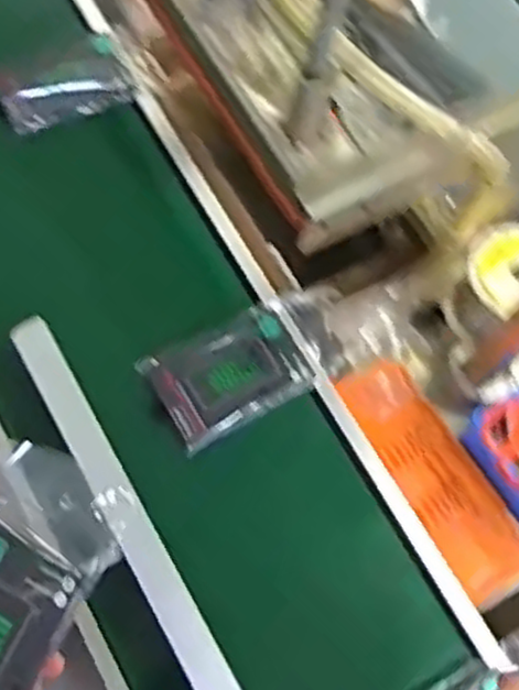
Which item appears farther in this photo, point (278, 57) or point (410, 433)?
point (410, 433)

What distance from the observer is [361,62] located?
0.568 meters

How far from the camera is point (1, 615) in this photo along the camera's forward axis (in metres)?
0.465

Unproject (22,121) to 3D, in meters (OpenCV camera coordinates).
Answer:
(-0.238, -0.225, 0.815)

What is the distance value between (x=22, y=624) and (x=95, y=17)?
0.629 m

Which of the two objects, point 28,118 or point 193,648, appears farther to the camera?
point 28,118

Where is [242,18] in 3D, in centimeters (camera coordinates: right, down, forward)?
(-1.4, -25.3, 64.3)

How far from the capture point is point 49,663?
0.465 meters

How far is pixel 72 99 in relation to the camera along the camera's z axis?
0.812 meters

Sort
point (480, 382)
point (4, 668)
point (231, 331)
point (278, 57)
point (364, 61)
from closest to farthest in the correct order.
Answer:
point (4, 668), point (364, 61), point (278, 57), point (231, 331), point (480, 382)

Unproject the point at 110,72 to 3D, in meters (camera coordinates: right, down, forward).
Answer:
(-0.154, -0.281, 0.844)

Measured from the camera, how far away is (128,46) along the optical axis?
2.799 ft

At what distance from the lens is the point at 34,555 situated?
470 mm

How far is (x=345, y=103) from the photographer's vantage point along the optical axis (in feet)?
2.744

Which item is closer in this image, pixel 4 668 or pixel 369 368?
pixel 4 668

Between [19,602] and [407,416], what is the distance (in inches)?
17.83

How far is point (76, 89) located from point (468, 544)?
583mm

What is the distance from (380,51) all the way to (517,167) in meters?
0.216

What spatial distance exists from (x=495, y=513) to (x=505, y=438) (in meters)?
0.081

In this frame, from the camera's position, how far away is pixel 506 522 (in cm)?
79.9

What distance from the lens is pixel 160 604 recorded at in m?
0.613

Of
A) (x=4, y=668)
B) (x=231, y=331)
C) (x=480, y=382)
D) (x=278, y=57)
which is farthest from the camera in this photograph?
(x=480, y=382)

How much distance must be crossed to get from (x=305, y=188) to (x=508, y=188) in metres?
0.291
